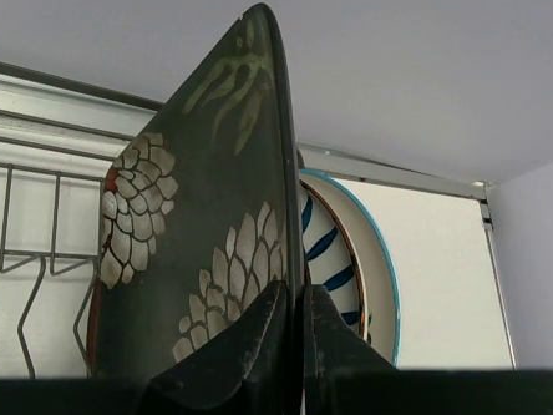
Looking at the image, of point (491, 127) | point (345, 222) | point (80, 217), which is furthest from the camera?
point (491, 127)

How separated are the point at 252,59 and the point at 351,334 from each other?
0.116 meters

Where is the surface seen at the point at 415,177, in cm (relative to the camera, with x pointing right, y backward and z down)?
(18.3, -63.1, -3.9)

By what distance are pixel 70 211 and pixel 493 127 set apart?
1.457 feet

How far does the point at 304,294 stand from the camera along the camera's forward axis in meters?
0.130

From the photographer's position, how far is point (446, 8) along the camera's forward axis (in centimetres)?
34.7

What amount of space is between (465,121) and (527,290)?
0.306 metres

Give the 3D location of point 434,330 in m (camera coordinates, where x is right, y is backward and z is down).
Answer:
(0.184, -0.547, 0.144)

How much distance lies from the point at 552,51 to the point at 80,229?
0.415 metres

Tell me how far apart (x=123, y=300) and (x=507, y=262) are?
1.989 feet

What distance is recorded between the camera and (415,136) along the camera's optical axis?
549mm

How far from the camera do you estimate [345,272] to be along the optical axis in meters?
0.270

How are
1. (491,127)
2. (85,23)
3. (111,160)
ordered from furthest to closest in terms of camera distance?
(491,127) > (111,160) > (85,23)

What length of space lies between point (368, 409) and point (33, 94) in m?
0.426

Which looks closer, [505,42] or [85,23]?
[85,23]

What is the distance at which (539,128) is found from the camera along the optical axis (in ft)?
1.801

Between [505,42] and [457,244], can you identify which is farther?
[457,244]

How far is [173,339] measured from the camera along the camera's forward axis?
207mm

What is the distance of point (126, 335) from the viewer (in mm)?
251

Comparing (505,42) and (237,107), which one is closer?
(237,107)

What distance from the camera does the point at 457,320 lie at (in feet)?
1.886

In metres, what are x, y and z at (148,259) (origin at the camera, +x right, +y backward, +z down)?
(-0.062, -0.242, 0.026)

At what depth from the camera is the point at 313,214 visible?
11.65 inches
